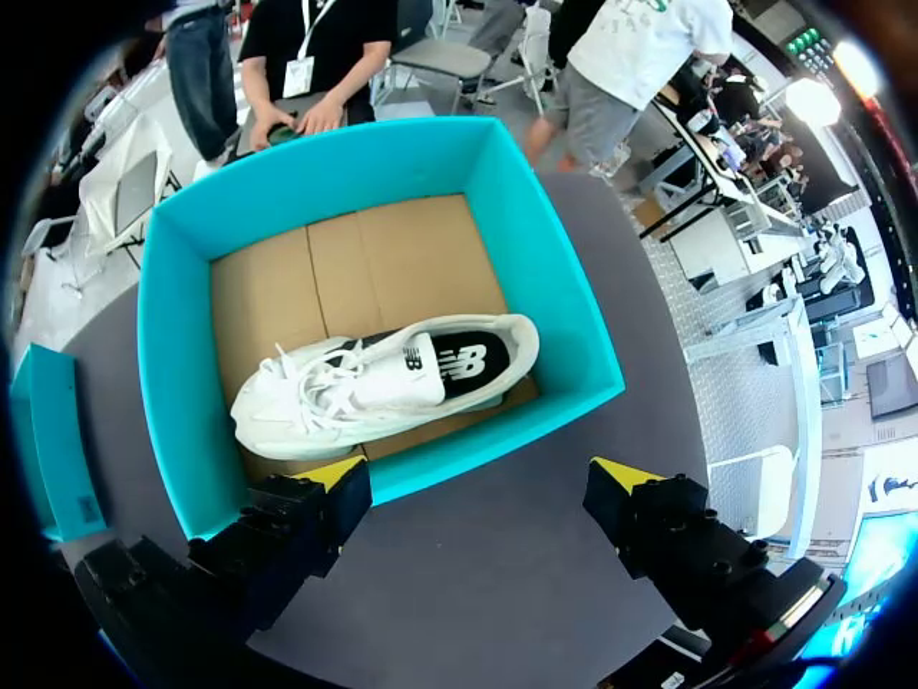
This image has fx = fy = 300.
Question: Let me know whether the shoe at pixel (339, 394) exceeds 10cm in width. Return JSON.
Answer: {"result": false}

